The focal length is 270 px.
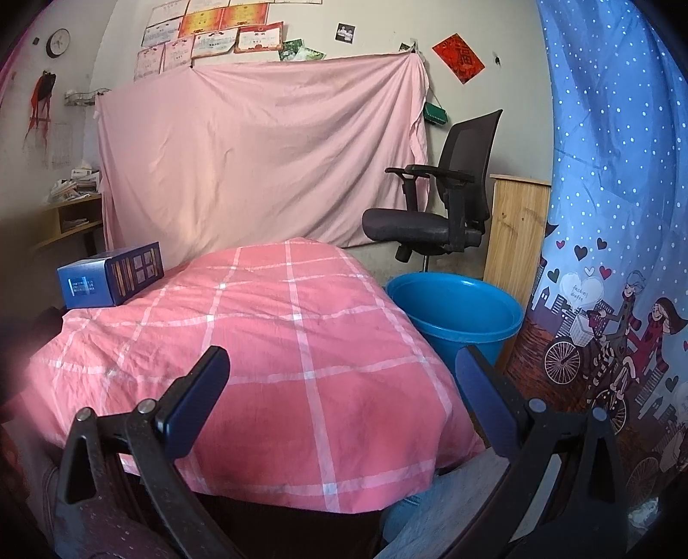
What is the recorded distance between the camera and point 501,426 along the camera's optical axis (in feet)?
0.200

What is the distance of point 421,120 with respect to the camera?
1.196 meters

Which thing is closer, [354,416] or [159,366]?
[354,416]

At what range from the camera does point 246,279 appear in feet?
1.286

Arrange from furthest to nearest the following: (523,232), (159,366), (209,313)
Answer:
(523,232), (209,313), (159,366)

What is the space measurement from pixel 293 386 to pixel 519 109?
220.4cm

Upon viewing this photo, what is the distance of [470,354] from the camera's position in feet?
0.310

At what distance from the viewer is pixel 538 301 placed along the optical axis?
0.414 m

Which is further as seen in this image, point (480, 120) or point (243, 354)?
point (480, 120)

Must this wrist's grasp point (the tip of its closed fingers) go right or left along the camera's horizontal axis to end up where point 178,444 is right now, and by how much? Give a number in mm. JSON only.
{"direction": "left", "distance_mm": 51}

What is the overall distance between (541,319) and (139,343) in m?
0.650

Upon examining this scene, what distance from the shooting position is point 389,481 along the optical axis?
134 millimetres

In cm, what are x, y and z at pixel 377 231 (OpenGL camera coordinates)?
(12.5, 14.2, -86.8)

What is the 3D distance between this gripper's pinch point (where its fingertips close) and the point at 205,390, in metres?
0.070

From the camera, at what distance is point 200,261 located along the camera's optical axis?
0.488 m

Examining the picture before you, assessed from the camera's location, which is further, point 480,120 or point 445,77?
point 445,77

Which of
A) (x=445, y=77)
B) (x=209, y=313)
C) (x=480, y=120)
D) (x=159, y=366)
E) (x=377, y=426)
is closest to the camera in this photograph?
(x=377, y=426)

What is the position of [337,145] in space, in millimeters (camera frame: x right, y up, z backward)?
(-13, 658, -1239)

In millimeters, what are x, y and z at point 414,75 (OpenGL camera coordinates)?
(414, 1103, -1116)

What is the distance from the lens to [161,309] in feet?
0.955

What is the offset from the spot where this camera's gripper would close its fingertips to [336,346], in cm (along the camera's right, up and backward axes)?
(-0.4, -3.2, -11.4)

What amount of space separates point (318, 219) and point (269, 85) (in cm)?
77.9

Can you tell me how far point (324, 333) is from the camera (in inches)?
10.40

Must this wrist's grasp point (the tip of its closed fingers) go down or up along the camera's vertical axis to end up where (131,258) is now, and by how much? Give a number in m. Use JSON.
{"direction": "up", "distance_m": 0.063}

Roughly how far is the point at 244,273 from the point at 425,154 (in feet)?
4.033

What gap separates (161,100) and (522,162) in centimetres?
235.0

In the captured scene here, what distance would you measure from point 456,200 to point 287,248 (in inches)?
21.03
